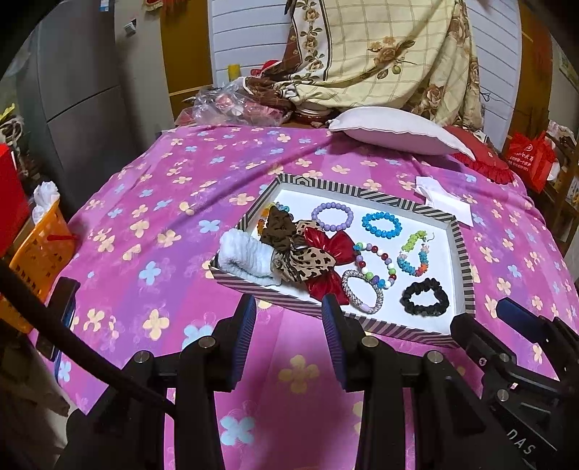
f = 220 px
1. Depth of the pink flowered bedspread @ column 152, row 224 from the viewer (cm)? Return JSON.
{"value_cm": 34.3}
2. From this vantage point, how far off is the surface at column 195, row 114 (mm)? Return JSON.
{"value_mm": 706}
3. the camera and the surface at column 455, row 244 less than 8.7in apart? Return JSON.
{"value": false}
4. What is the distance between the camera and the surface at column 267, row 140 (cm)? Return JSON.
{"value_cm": 59.8}
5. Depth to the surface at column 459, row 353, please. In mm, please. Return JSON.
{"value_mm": 191}
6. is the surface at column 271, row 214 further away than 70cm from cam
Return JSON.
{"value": false}
